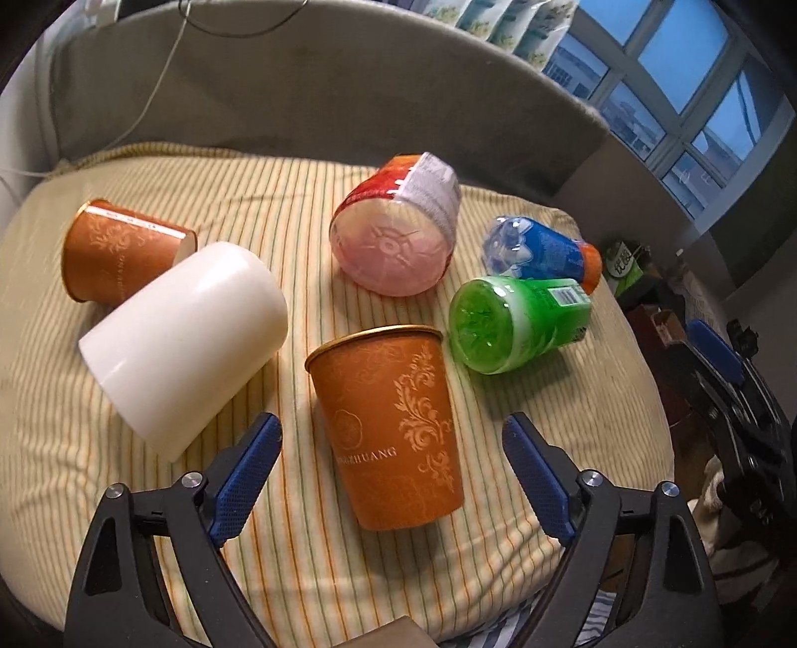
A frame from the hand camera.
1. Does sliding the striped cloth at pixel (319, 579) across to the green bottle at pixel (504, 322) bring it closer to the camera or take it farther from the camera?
farther
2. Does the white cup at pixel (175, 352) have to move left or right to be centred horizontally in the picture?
right
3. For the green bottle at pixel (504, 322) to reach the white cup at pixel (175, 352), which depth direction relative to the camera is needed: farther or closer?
closer
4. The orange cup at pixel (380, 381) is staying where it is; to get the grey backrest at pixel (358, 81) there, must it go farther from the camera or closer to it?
closer
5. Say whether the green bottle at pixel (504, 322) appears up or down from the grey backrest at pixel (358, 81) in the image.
down
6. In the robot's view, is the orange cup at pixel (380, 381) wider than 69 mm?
No.
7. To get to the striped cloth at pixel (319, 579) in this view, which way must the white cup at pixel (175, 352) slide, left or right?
right
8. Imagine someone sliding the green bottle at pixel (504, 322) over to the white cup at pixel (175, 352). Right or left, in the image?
left
